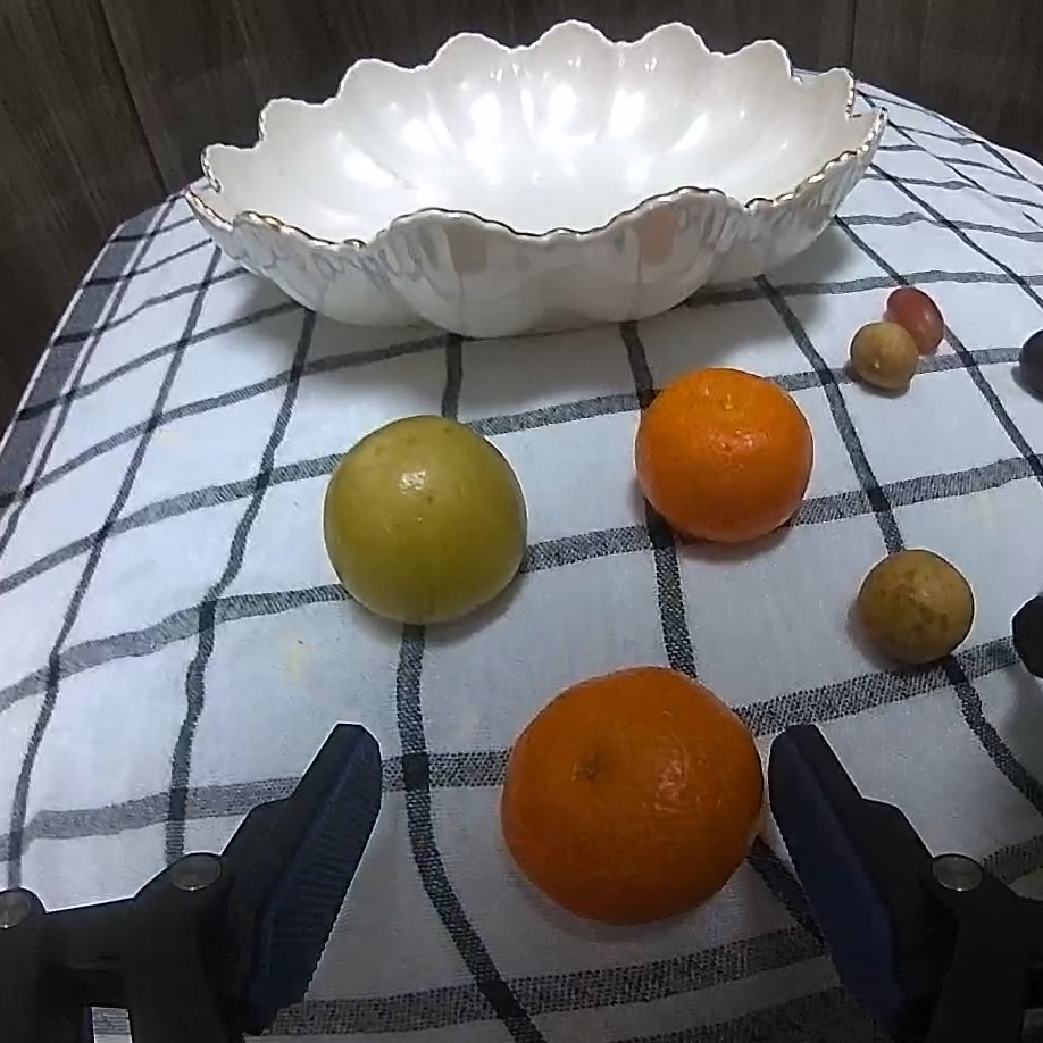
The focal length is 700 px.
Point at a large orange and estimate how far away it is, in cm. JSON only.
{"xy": [634, 778], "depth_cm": 10.4}
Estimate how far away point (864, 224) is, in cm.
27.8
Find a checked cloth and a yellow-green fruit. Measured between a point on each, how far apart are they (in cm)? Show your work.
Checked cloth: pixel (148, 641), depth ≈ 17.1 cm
Yellow-green fruit: pixel (425, 507), depth ≈ 14.4 cm
Offset across the image ≈ 9.5 cm
Depth offset = 17.1 − 14.4 = 2.7 cm
Total distance = √(offset across the image² + depth offset²) = √(9.5² + 2.7²) = 9.9 cm
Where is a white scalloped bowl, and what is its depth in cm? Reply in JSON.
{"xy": [570, 178], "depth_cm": 31.0}
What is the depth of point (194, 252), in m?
0.319
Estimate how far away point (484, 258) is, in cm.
16.8
